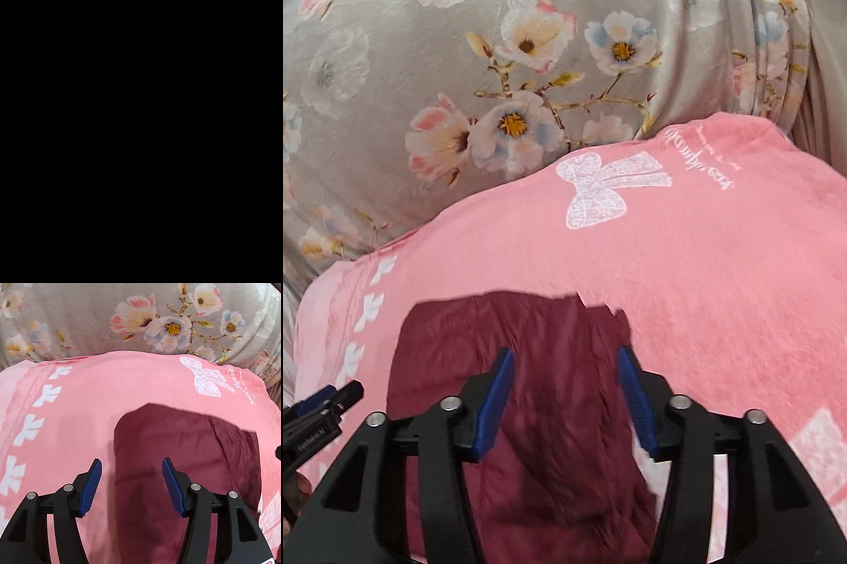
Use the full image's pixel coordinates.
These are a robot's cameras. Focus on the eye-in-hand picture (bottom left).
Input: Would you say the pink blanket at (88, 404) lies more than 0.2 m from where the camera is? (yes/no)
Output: yes
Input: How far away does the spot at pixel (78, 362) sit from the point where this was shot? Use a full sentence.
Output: Measured from the camera, the spot at pixel (78, 362) is 0.509 m away.
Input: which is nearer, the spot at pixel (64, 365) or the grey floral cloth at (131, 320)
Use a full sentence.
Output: Depth-wise, of the spot at pixel (64, 365) and the grey floral cloth at (131, 320), the nearer is the grey floral cloth at (131, 320).
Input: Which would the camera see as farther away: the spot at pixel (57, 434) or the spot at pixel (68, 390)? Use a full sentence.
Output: Between the spot at pixel (57, 434) and the spot at pixel (68, 390), the object deeper in the scene is the spot at pixel (68, 390).
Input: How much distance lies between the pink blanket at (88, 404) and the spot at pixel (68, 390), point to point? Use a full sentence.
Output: The distance from the pink blanket at (88, 404) to the spot at pixel (68, 390) is 0.119 m.
